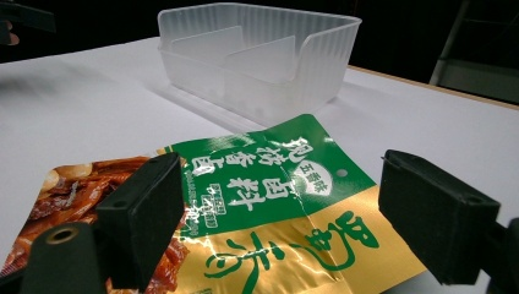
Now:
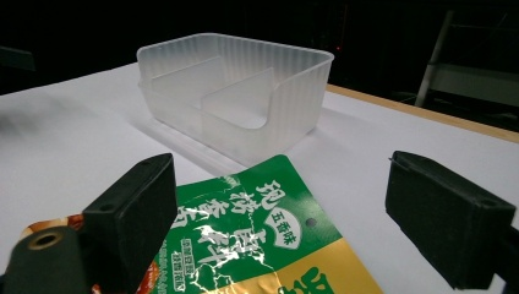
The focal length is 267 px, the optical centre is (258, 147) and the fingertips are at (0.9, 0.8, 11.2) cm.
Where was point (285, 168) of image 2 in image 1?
[312, 126]
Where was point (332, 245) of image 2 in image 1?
[366, 192]
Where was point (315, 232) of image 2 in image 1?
[347, 180]
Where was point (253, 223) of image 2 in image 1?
[282, 174]
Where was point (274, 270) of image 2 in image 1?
[307, 214]
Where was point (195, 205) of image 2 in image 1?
[221, 155]
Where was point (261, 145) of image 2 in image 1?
[286, 103]
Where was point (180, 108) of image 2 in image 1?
[202, 69]
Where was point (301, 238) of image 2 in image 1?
[333, 186]
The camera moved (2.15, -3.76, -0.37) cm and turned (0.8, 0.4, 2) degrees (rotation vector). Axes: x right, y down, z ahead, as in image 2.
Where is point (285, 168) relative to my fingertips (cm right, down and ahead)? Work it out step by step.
Same point in image 1: (312, 126)
Lens distortion: small
Without the rotation = (312, 126) rotated by (-0.8, -0.4, -2) degrees = (309, 128)
Parallax in y = 128 - 168 = -40 px
Pixels from centre = 128 - 147 = -19 px
Depth = (focal length * move down - pixels from centre * move ahead) / parallax = (267 * (-3.76) - (-19) * (-0.37)) / (-40) = (-1003.92 - 7.03) / (-40) = -1010.95 / (-40) = 25.3 cm
Right of the camera = (x - centre x) * depth / focal length = (285 - 258) * 25.3 / 267 = 2.6 cm
Down from the camera = (y - centre y) * depth / focal length = (168 - 147) * 25.3 / 267 = 2.0 cm
Offset = (right, down, depth) - fingertips = (2.6, 2.0, 25.3) - (0.9, 0.8, 11.2) = (1.7, 1.2, 14.1) cm
If I closed now, would that point be between the fingertips? no
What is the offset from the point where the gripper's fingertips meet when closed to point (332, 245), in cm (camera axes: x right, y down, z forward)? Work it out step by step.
Same point in image 1: (366, 192)
Lens distortion: small
Without the rotation = (366, 192) rotated by (-0.8, -0.4, -2) degrees = (366, 192)
Parallax in y = 192 - 245 = -53 px
Pixels from centre = 192 - 147 = 45 px
Depth = (focal length * move down - pixels from centre * move ahead) / parallax = (267 * (-3.76) - 45 * (-0.37)) / (-53) = (-1003.92 - (-16.65)) / (-53) = -987.27 / (-53) = 18.6 cm
Right of the camera = (x - centre x) * depth / focal length = (332 - 258) * 18.6 / 267 = 5.2 cm
Down from the camera = (y - centre y) * depth / focal length = (245 - 147) * 18.6 / 267 = 6.8 cm
Offset = (right, down, depth) - fingertips = (5.2, 6.8, 18.6) - (0.9, 0.8, 11.2) = (4.3, 6.0, 7.4) cm
If I closed now, would that point be between the fingertips? no
